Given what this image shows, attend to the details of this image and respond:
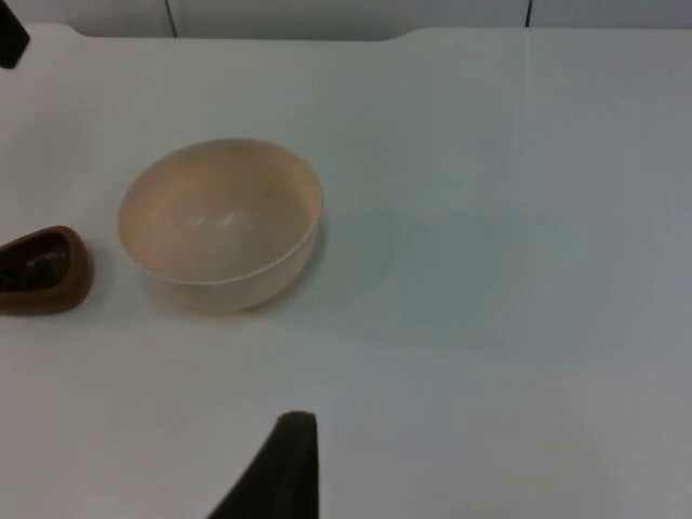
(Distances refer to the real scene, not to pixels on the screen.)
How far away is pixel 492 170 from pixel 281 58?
0.904ft

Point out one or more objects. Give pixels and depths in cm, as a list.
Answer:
- cup (42, 270): 51.4 cm
- bowl (222, 222): 54.3 cm

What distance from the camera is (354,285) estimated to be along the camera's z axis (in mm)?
496

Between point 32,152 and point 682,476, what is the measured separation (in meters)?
0.593

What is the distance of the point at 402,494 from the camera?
1.284 feet

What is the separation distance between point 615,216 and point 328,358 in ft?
0.847

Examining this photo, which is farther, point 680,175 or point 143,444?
point 680,175

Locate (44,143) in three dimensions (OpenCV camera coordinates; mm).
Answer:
(-286, -129, 634)

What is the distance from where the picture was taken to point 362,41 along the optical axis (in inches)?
29.57

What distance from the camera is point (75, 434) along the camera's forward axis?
431 millimetres

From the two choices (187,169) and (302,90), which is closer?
(187,169)

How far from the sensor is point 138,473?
1.349 feet

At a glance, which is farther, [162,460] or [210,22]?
[210,22]

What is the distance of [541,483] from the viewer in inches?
15.36

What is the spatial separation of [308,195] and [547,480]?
25.3 cm

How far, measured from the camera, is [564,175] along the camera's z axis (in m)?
0.560

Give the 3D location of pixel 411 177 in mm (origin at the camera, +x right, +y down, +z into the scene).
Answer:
(58, -87, 571)

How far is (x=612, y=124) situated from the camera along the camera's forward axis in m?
0.600
